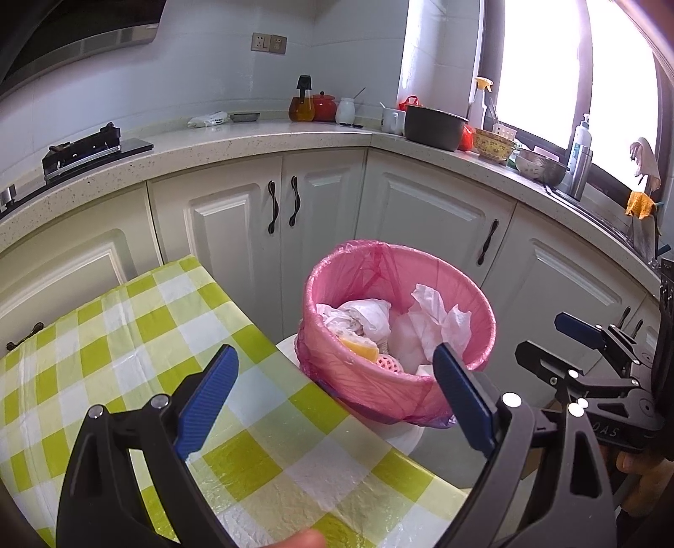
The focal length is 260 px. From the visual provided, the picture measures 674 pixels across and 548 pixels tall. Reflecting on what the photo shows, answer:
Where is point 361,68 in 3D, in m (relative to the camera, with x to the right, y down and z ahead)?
(0.103, -0.828, 0.781)

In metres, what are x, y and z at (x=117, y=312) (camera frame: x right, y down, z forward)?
(-0.342, 0.054, 0.298)

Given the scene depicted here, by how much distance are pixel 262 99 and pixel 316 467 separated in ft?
3.966

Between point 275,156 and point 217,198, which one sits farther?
point 275,156

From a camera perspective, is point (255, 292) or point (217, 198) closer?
point (217, 198)

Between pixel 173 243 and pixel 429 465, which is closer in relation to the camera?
pixel 173 243

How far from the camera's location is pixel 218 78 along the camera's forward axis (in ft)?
2.313

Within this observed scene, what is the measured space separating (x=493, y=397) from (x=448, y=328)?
265 mm

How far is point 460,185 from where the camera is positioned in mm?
563

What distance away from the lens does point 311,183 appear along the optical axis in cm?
62.7

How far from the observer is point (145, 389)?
22.0cm

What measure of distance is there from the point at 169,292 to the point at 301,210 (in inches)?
15.65

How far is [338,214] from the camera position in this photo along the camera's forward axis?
776mm

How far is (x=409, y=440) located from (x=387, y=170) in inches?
26.27

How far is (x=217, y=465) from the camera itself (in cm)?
17.7

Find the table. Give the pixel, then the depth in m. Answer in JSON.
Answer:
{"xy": [127, 337], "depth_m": 0.268}

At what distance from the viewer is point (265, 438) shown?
211mm

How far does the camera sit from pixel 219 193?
0.455 metres
